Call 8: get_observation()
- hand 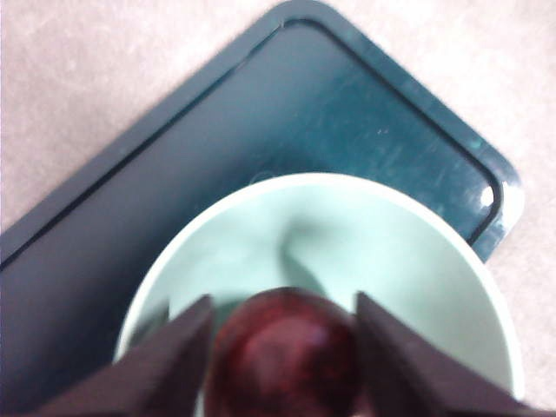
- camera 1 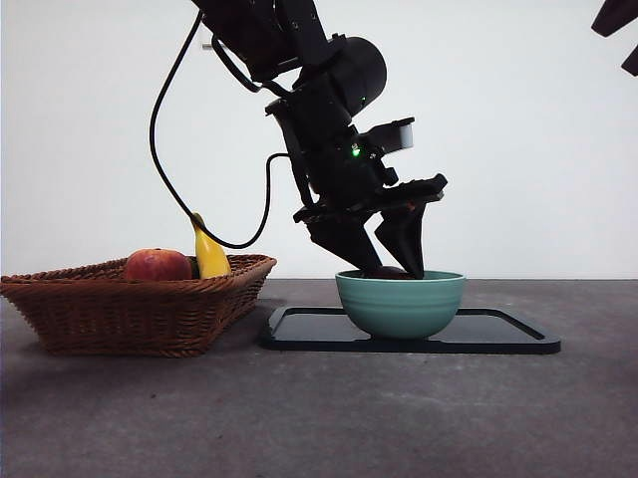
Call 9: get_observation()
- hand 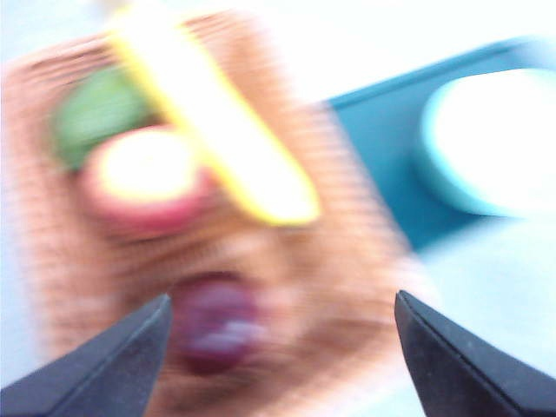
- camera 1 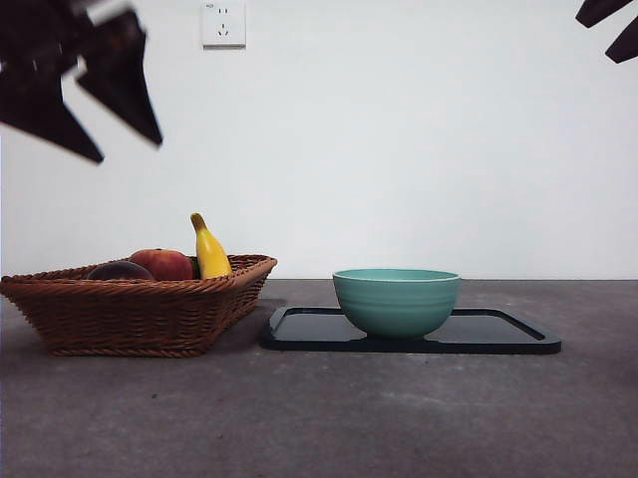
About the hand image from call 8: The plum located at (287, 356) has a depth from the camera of 10.2 centimetres.
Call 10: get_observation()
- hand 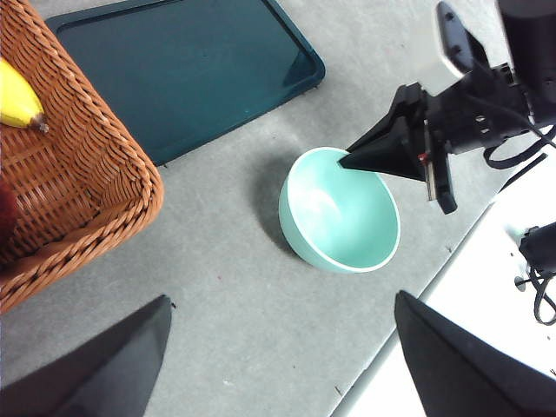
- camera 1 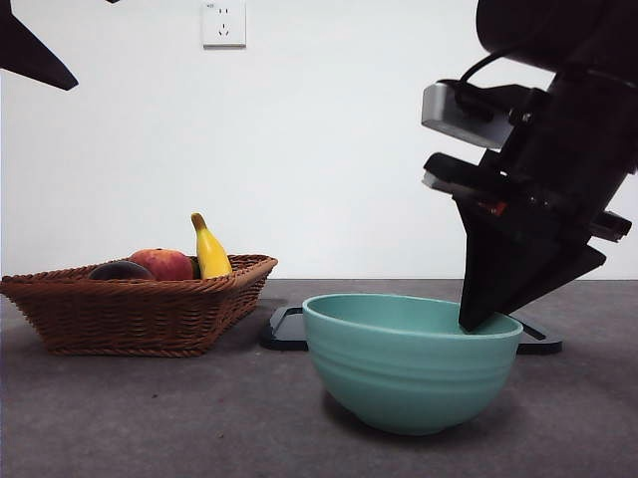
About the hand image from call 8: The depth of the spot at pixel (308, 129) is 19.7 centimetres.
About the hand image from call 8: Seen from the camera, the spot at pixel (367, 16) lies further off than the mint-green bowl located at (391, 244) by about 8.0 centimetres.
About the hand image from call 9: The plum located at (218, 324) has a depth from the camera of 21.7 centimetres.
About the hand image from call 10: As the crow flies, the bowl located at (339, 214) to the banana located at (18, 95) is 28.8 centimetres.
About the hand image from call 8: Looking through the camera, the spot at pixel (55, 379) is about 15.8 centimetres away.
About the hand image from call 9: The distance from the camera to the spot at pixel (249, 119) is 31.7 centimetres.
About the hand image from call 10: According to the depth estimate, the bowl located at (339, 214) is 40.8 centimetres from the camera.
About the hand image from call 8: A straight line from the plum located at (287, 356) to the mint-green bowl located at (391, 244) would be 6.0 centimetres long.
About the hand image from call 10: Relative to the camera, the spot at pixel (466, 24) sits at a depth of 69.3 centimetres.
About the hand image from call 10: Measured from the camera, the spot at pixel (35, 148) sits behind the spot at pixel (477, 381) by 22.2 centimetres.
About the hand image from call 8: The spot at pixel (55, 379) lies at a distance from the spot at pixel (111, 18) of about 17.3 centimetres.
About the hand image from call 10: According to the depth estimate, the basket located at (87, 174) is 30.1 centimetres from the camera.
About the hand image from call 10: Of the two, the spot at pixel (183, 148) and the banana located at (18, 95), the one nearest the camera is the banana located at (18, 95).
